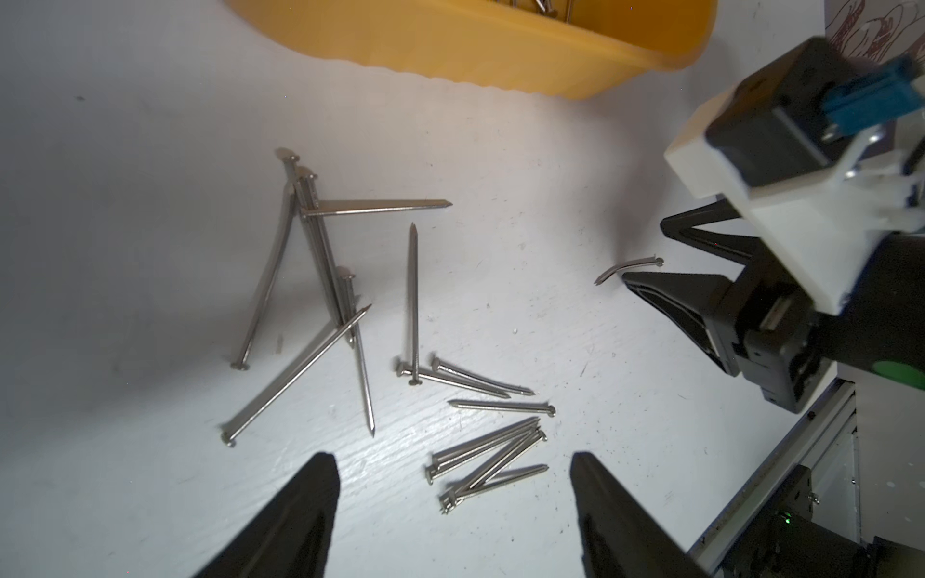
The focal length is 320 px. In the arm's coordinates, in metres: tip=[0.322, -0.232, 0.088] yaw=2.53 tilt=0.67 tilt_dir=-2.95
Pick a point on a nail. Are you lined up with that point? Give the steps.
Nail: pixel (467, 404)
Going straight down, the gripper lands at: (386, 392)
Offset right in the picture ≈ 0.046 m
Offset up in the picture ≈ -0.013 m
Picture right, in the arm's axes = (cos(yaw), sin(yaw)) = (cos(2.53), sin(2.53)) = (-0.819, 0.574)
Picture up, in the arm's axes = (-sin(yaw), cos(yaw)) = (-0.574, -0.819)
Move = offset right * picture right + offset up * picture up = 0.046 * (-0.819, 0.574) + (-0.013) * (-0.574, -0.819) = (-0.030, 0.037) m
Target = tip + move = (0.322, -0.232) + (-0.030, 0.037) = (0.292, -0.195) m
Length of the move = sqrt((-0.030)^2 + 0.037^2) = 0.048 m
Lined up (within 0.02 m)? 0.048 >= 0.02, so no
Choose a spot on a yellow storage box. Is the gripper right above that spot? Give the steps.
Yellow storage box: pixel (486, 43)
Going straight down, the gripper lands at: (386, 392)
Offset right in the picture ≈ 0.024 m
Offset up in the picture ≈ 0.137 m
Picture right, in the arm's axes = (cos(yaw), sin(yaw)) = (cos(2.53), sin(2.53)) = (-0.819, 0.574)
Picture up, in the arm's axes = (-sin(yaw), cos(yaw)) = (-0.574, -0.819)
Move = offset right * picture right + offset up * picture up = 0.024 * (-0.819, 0.574) + 0.137 * (-0.574, -0.819) = (-0.098, -0.098) m
Target = tip + move = (0.322, -0.232) + (-0.098, -0.098) = (0.224, -0.330) m
Length of the move = sqrt((-0.098)^2 + (-0.098)^2) = 0.139 m
Lined up (within 0.02 m)? 0.139 >= 0.02, so no
